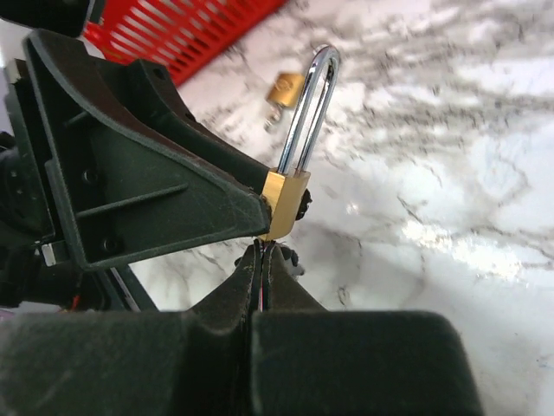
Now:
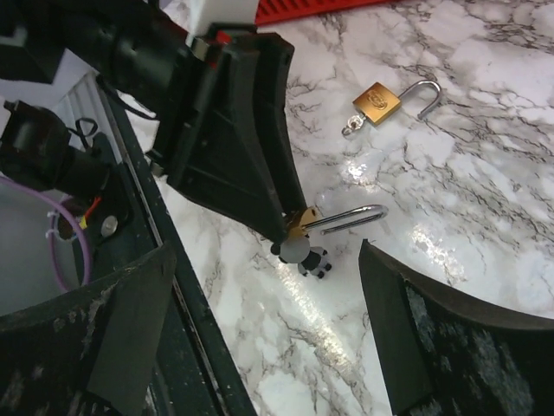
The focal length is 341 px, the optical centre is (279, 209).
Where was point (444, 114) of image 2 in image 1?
[347, 67]
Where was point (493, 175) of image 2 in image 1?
[410, 92]
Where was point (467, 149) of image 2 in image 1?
[377, 84]
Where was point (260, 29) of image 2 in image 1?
[181, 87]
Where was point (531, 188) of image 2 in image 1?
[450, 83]
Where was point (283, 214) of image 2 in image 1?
moved
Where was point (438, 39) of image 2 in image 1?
[321, 15]
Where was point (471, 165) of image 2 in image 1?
[387, 94]
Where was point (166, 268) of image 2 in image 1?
on the gripper
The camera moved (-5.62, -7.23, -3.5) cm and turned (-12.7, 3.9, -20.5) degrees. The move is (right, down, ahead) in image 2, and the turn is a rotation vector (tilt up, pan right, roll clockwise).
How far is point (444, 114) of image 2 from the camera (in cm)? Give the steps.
Same point in image 1: (347, 67)
Lens distortion: small
Corrected for the turn = (347, 67) rotated by (12.7, -3.9, 20.5) degrees = (394, 7)
Shift in y = 7 - 114 = -107 px
Pixels from centre = 7 - 209 = -202 px
Depth = (focal length × move down - pixels from centre × move ahead) / shift = (341 × (-7.23) - (-202) × (-3.5)) / (-107) = (-2465.43 - 707) / (-107) = -3172.43 / (-107) = 29.6 cm
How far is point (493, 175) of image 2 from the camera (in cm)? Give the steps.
Same point in image 1: (410, 92)
Lens distortion: small
Corrected for the turn = (410, 92) rotated by (12.7, -3.9, 20.5) degrees = (443, 61)
Shift in y = 61 - 175 = -114 px
Pixels from centre = 61 - 209 = -148 px
Depth = (focal length × move down - pixels from centre × move ahead) / shift = (341 × (-7.23) - (-148) × (-3.5)) / (-114) = (-2465.43 - 518) / (-114) = -2983.43 / (-114) = 26.2 cm
